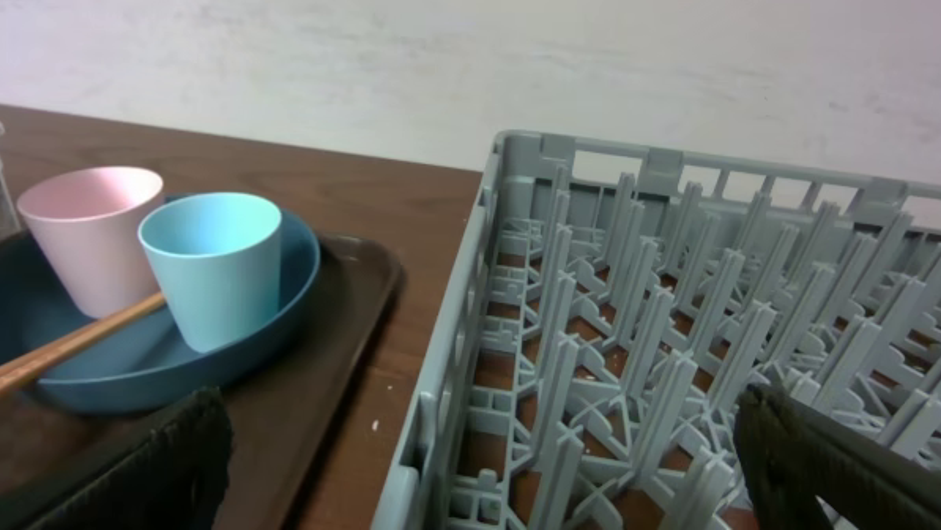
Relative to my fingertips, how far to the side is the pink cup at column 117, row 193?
Left by 0.240 metres.

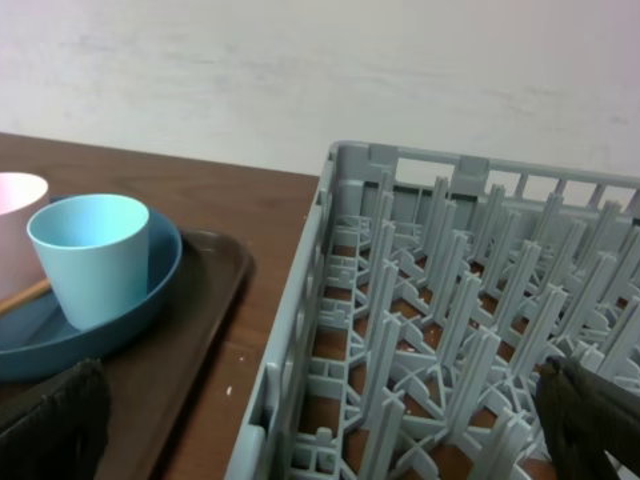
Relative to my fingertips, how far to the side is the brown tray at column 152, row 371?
Left by 0.113 metres.

